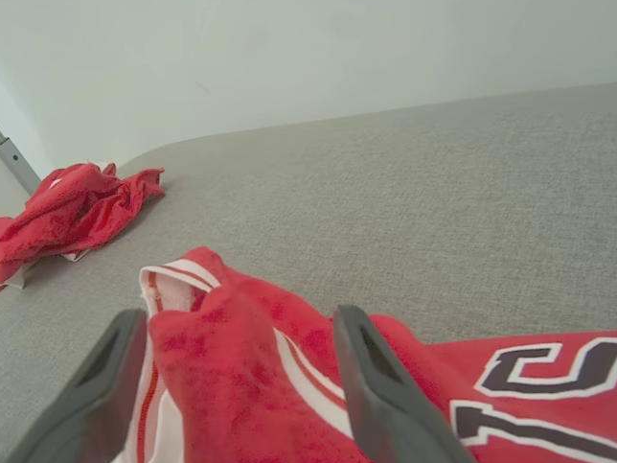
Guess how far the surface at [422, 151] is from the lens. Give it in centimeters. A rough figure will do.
That's 30 centimeters.

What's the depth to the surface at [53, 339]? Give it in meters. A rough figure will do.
That's 0.31 meters.

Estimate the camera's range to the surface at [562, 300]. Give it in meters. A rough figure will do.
0.19 meters from the camera.

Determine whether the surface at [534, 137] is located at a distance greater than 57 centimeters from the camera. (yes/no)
No

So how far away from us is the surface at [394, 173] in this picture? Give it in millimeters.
Roughly 293 millimeters.

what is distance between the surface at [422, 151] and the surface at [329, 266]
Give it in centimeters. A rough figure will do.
I get 10 centimeters.

